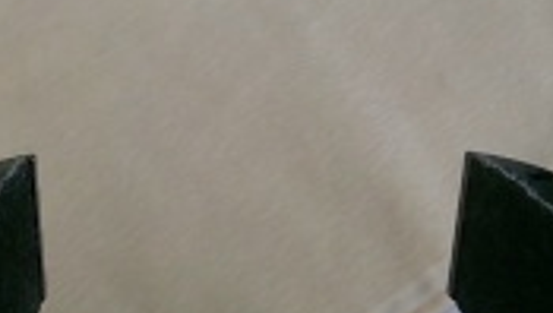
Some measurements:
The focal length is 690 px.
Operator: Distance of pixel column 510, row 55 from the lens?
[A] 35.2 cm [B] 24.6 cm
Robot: B
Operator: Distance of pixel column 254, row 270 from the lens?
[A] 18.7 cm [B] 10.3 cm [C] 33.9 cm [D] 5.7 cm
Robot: A
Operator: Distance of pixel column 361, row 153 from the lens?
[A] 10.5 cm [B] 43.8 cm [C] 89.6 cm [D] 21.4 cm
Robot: D
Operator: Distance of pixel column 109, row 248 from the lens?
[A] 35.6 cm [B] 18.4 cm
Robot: B
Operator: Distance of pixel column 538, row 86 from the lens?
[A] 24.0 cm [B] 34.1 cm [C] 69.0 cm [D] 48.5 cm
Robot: A
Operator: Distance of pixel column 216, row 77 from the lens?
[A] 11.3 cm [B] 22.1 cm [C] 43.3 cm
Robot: B
